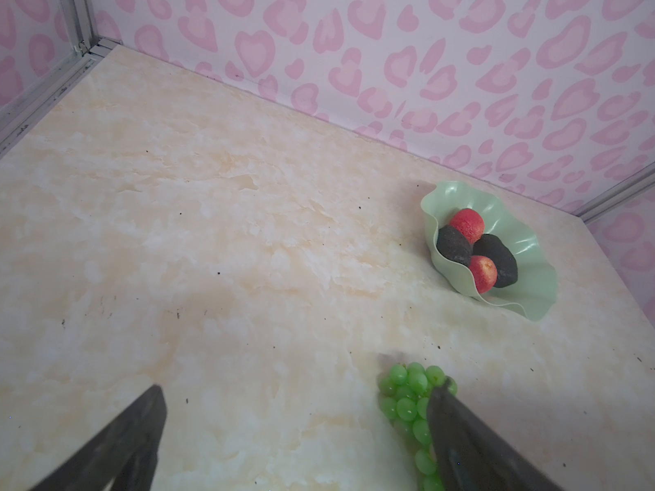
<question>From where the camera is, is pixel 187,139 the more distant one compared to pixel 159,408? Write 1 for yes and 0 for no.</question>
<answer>1</answer>
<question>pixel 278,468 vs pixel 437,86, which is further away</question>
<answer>pixel 437,86</answer>
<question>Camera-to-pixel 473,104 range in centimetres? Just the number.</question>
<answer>59.0</answer>
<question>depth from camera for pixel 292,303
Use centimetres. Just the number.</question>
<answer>32.3</answer>
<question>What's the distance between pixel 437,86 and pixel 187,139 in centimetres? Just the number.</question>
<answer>47.3</answer>
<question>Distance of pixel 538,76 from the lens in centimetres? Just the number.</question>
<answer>55.5</answer>
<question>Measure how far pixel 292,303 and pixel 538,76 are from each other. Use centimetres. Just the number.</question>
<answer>60.1</answer>
